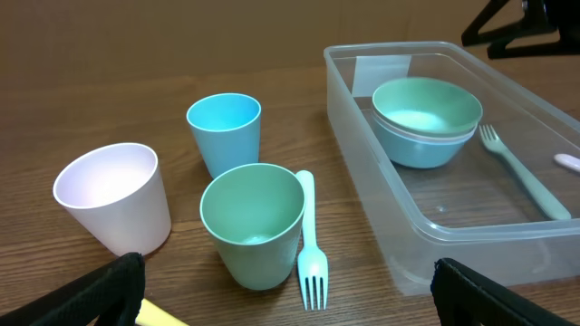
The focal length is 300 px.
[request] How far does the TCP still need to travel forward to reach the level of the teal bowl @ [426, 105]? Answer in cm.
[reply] 31.9 cm
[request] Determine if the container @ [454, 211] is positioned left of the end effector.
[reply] no
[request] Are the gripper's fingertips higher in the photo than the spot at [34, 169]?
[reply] no
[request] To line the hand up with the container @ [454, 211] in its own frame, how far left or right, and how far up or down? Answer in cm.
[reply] right 17.1 cm; down 10.7 cm
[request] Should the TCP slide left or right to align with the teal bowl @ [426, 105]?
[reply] right
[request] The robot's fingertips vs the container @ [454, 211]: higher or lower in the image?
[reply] lower
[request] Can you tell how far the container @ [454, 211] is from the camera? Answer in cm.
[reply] 30.6 cm
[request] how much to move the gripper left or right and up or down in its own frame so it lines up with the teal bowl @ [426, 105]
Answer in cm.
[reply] right 18.2 cm; down 3.1 cm
